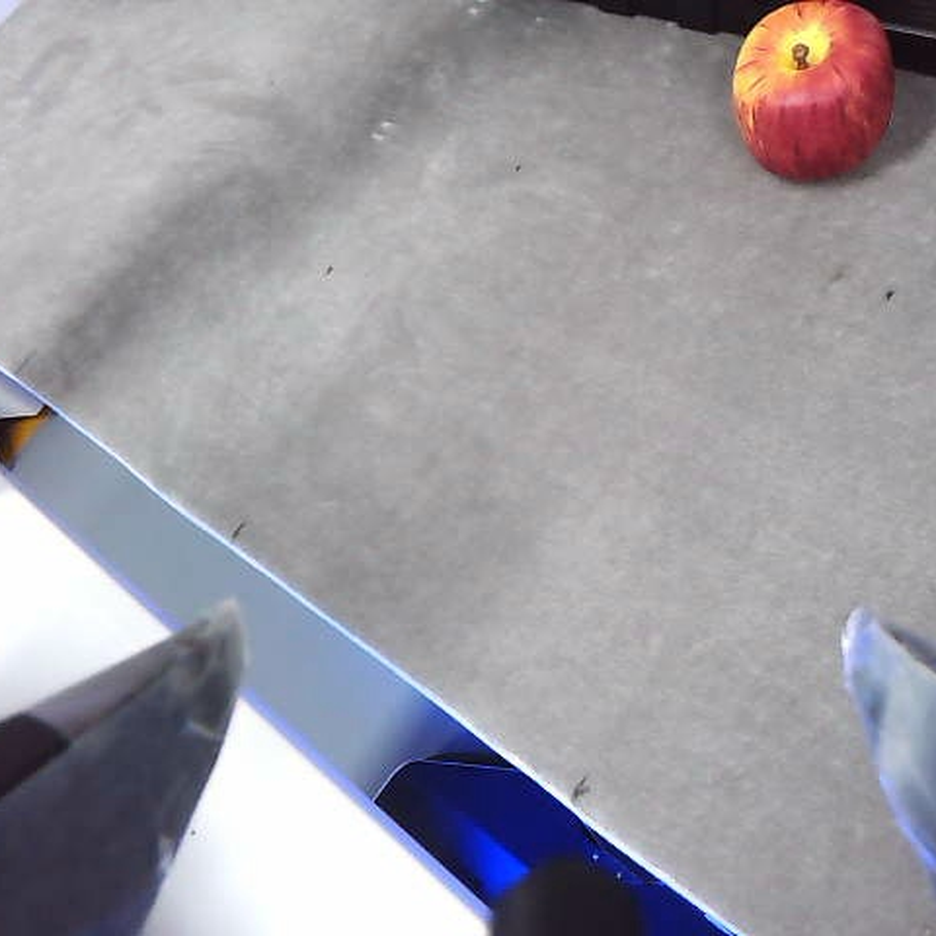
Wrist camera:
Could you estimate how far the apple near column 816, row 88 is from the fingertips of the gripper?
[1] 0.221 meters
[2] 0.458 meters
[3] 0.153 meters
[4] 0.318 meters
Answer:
[4] 0.318 meters
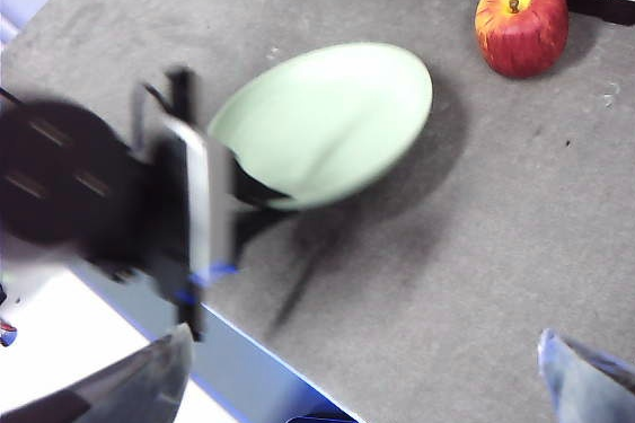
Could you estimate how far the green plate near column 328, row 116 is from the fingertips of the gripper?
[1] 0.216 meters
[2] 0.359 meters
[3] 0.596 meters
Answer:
[2] 0.359 meters
